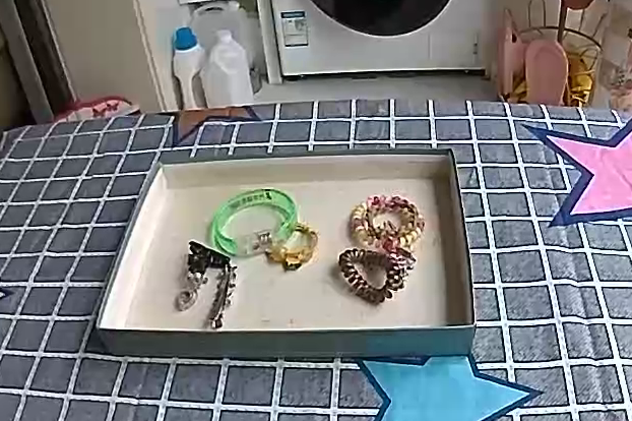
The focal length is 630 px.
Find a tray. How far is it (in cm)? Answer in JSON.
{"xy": [324, 323], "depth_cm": 48.3}
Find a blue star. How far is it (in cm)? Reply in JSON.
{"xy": [443, 406], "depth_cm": 43.3}
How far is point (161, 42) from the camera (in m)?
1.439
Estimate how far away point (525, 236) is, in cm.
53.9
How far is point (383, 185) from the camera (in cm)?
59.1
